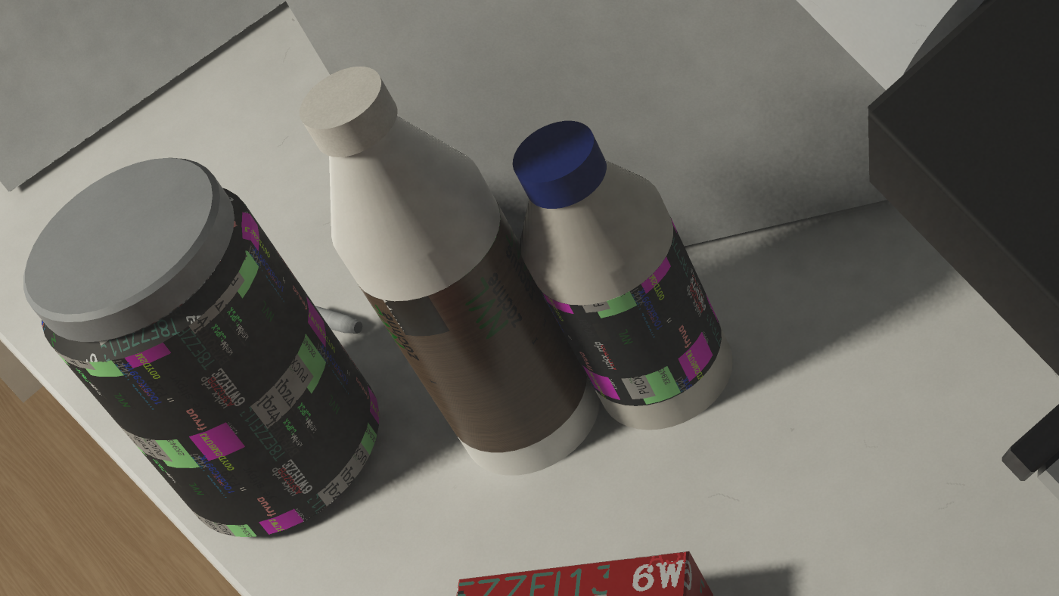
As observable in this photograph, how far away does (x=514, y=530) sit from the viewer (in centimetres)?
67.7

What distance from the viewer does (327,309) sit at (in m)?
0.793

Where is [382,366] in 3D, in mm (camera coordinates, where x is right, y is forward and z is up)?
(-63, 766, -29)

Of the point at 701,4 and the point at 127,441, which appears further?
the point at 127,441

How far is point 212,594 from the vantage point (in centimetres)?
158.2

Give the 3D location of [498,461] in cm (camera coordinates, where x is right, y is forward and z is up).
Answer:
(-1.2, 69.1, -6.3)

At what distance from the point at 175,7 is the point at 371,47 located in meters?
0.314

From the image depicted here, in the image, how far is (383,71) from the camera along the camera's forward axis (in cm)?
68.3

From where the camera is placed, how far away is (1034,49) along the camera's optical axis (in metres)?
0.314

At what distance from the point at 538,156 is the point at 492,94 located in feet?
0.248

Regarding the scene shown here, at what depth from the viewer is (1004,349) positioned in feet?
2.124

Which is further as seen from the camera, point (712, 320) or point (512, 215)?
point (512, 215)

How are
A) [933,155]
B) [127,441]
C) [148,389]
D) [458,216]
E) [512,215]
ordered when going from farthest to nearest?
[127,441], [512,215], [148,389], [458,216], [933,155]

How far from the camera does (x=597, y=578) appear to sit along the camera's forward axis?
61.1 centimetres

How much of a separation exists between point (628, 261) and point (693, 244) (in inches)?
4.89

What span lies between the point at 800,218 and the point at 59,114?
42.9cm

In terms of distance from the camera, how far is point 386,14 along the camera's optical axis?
0.663 m
